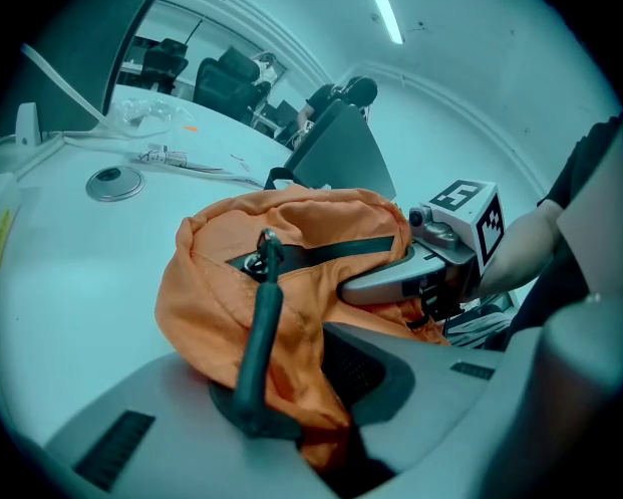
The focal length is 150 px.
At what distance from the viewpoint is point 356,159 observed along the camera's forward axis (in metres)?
0.41

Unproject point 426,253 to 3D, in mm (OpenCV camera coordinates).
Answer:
(114, 4, 130)

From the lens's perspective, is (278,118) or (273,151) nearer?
(273,151)

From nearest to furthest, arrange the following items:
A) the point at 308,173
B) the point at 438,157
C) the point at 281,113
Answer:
the point at 308,173 → the point at 438,157 → the point at 281,113

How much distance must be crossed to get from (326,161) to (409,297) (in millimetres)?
377

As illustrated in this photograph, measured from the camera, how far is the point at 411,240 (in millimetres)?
156

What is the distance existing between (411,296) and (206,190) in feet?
0.87

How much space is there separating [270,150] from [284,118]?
9.244ft

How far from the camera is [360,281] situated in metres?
0.13

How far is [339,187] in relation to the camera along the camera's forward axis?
497 mm

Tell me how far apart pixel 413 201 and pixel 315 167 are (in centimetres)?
218.1

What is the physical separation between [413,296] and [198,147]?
0.38 meters

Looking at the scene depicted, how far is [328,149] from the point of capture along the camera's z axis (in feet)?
1.11

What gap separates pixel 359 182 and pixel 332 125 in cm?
27.9

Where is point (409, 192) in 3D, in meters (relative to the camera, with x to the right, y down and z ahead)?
(1.436, -0.836, 1.921)

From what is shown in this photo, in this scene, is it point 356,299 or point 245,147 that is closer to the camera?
point 356,299

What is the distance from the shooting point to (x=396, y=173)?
1975mm

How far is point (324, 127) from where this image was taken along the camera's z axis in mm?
293

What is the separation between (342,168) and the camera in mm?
421

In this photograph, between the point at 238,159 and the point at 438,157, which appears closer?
the point at 238,159

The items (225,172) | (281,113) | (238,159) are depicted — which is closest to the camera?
(225,172)

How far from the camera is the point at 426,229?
0.455ft

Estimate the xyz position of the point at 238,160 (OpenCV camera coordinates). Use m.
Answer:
(-0.150, -0.185, 0.268)
